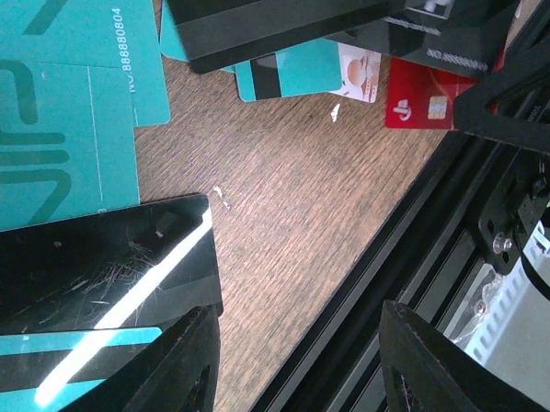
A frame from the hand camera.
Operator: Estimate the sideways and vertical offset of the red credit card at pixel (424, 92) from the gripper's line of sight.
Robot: 6.4 centimeters right and 4.2 centimeters up.
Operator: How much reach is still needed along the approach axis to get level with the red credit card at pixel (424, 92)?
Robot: 11.7 centimeters.
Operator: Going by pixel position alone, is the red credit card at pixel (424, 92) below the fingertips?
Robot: No.
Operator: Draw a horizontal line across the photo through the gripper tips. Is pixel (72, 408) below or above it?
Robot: Below.
